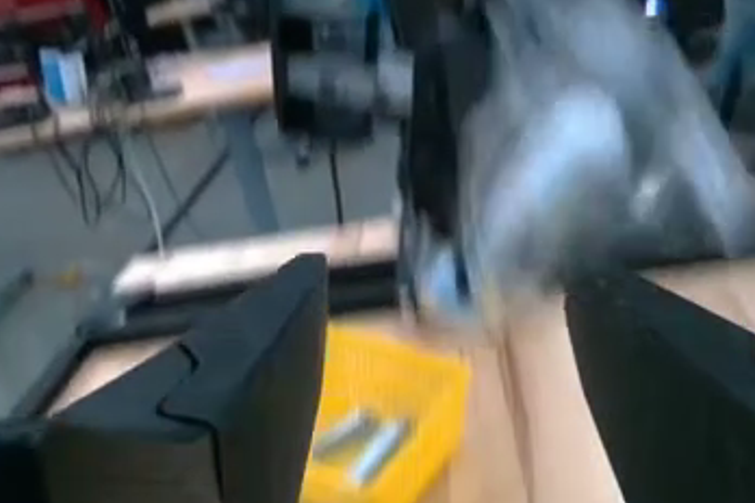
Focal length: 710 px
Q: For the gripper to line up with the yellow bin located at <398, 380>, what vertical move in the gripper's own frame is needed in cm? Count down as positive.
A: +24.9
Q: Relative to the gripper, how far over to the left or right is the yellow bin located at <398, 380> in cm? Positive means right.
A: -0.4
Q: How far forward must the end effector still travel before its fingertips come level with the yellow bin located at <398, 380> in cm?
A: 31.3
